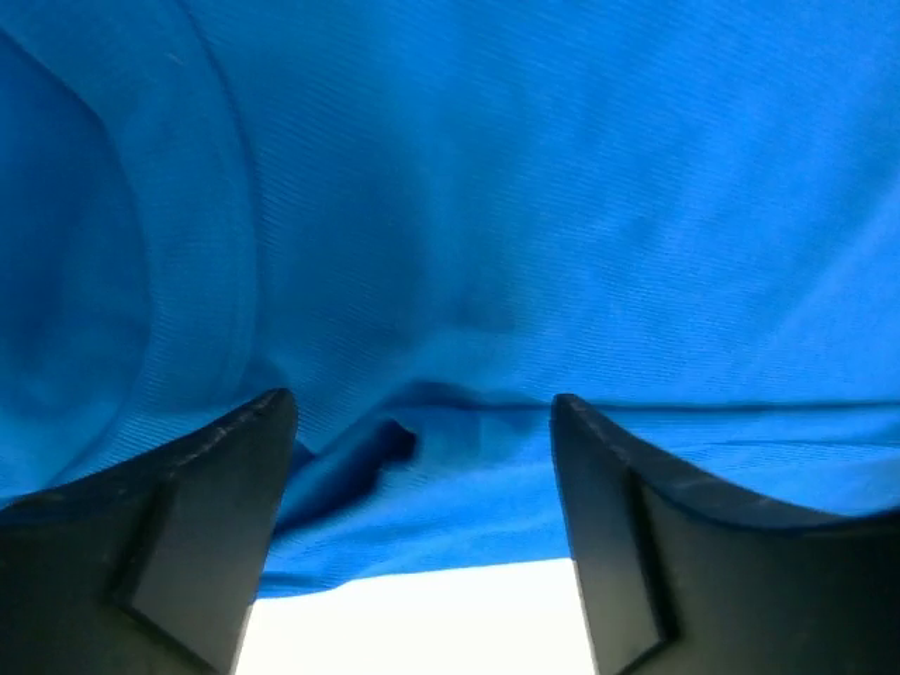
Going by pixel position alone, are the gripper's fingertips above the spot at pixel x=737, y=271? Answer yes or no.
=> no
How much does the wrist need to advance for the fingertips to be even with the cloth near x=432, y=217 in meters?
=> about 0.029 m
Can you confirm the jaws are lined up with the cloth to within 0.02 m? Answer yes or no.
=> no
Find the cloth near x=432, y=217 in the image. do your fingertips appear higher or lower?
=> lower
